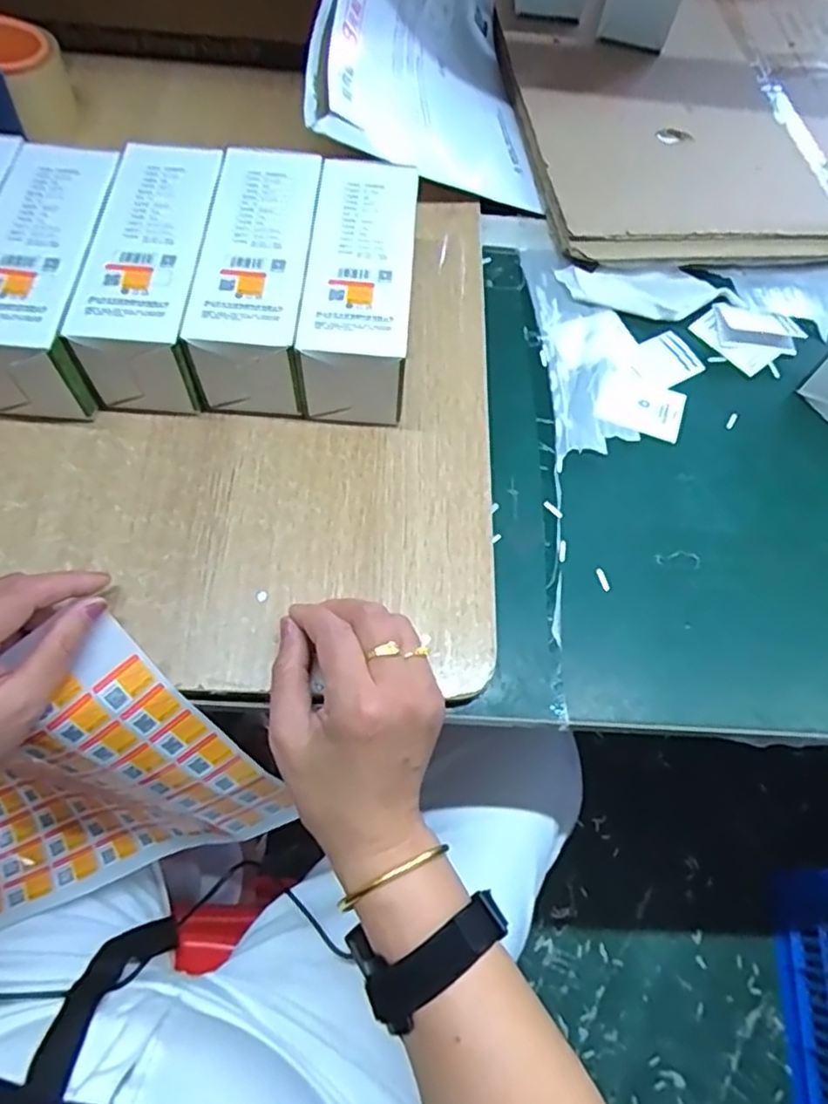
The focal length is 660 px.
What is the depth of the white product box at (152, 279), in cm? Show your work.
Endpoints: (152, 145), (126, 411)
Real span ≈ 18.0 cm
Apparent span = √((152 − 126)² + (411 − 145)²) = 267 px
Distance = focal length × real span ÷ apparent span = 660 × 18.0 ÷ 267 = 44.5 cm
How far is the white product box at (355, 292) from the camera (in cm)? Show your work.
Endpoints: (370, 161), (342, 422)
Real span ≈ 18.5 cm
Apparent span = √((370 − 342)² + (422 − 161)²) = 262 px
Distance = focal length × real span ÷ apparent span = 660 × 18.5 ÷ 262 = 46.6 cm
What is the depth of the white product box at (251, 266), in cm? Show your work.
Endpoints: (260, 150), (236, 413)
Real span ≈ 18.3 cm
Apparent span = √((260 − 236)² + (413 − 150)²) = 264 px
Distance = focal length × real span ÷ apparent span = 660 × 18.3 ÷ 264 = 45.8 cm
